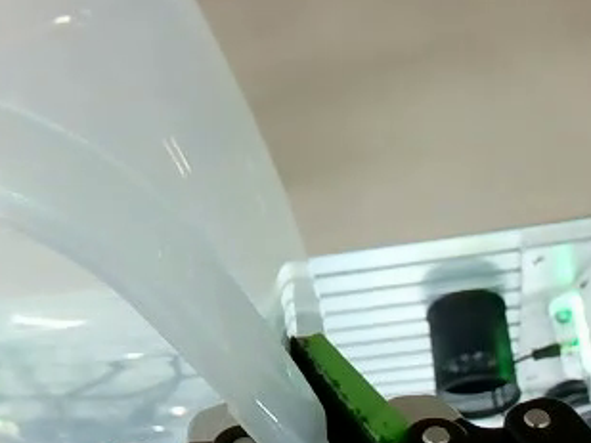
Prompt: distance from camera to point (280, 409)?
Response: about 11.0 cm

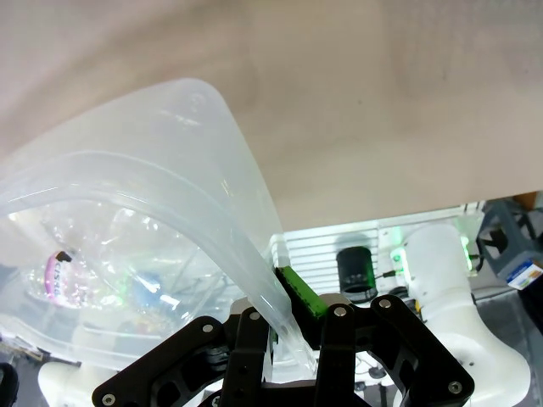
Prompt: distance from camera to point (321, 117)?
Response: about 27.4 cm

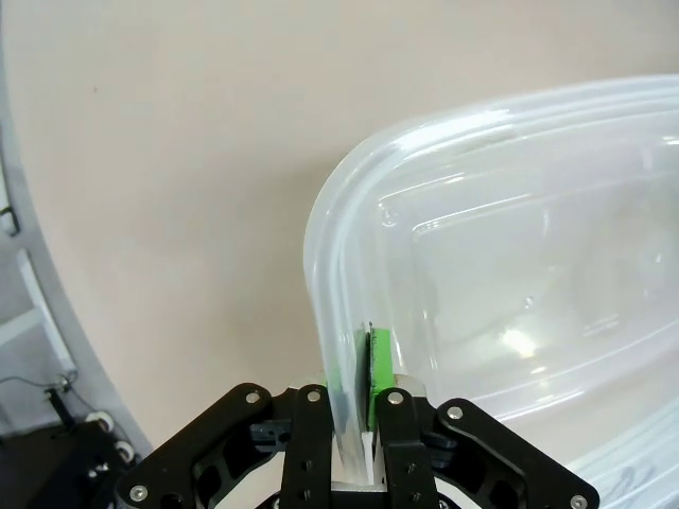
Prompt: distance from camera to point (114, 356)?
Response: about 22.0 cm

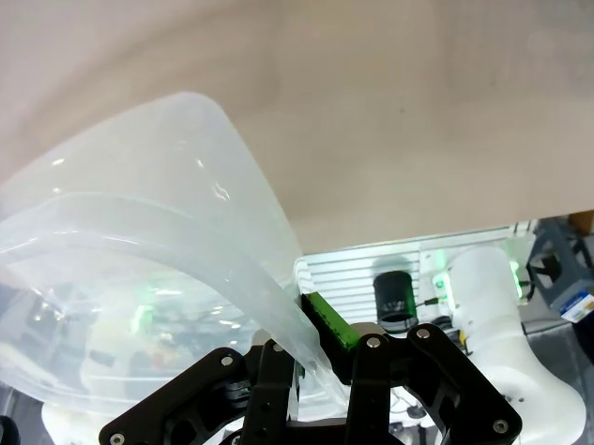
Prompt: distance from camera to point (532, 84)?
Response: about 23.2 cm

